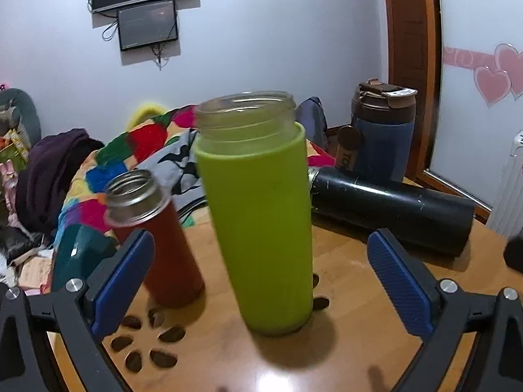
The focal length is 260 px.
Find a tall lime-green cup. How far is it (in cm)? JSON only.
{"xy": [261, 217], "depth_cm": 13.1}
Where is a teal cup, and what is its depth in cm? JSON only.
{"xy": [77, 256], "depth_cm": 19.8}
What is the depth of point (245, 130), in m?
0.12
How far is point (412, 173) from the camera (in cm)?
161.3
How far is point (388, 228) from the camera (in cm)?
24.1
